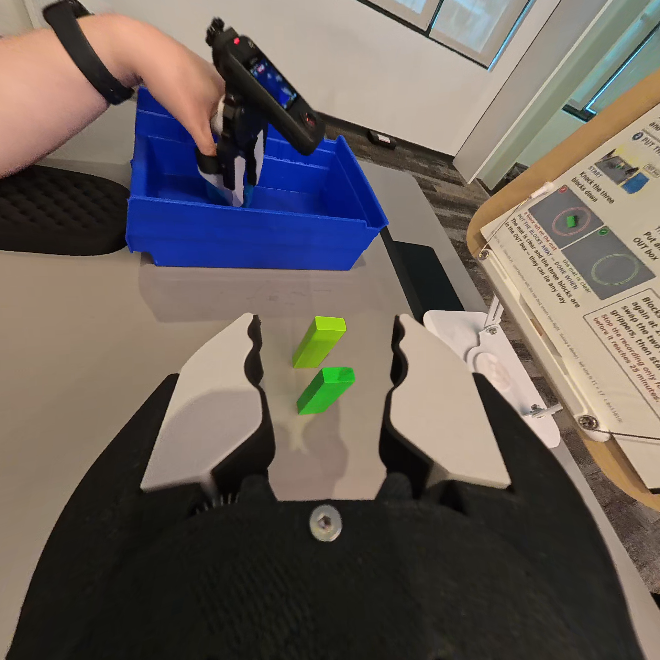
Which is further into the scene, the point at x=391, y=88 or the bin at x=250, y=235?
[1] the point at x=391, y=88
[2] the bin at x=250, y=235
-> [1]
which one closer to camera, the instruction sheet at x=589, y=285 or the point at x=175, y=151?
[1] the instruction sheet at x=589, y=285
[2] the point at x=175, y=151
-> [1]
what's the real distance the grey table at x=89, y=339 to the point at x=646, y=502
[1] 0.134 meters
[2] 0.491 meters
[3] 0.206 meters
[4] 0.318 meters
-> [2]
